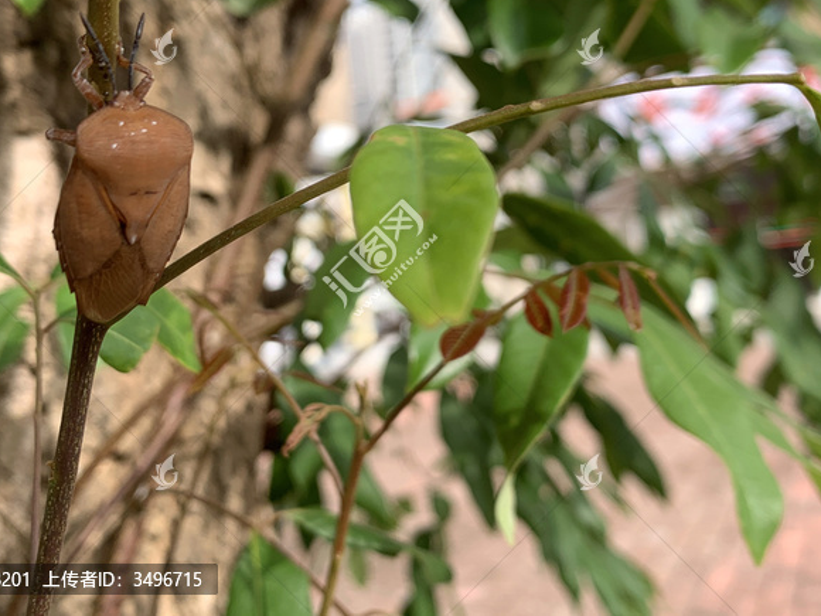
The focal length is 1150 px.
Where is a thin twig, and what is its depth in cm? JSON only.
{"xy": [463, 125], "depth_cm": 11.8}
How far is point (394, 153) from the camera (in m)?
0.110
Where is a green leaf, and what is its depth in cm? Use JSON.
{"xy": [704, 409], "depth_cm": 18.0}
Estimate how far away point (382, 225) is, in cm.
10.4
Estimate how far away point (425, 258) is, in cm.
10.3
